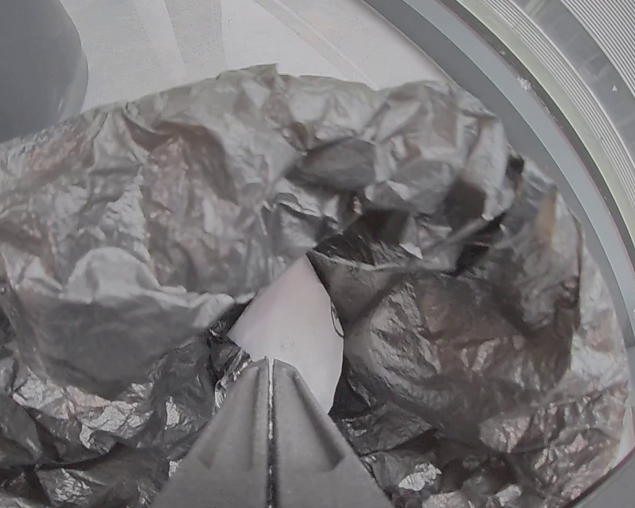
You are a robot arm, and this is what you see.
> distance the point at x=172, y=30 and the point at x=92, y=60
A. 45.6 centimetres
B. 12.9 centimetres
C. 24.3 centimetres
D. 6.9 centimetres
B
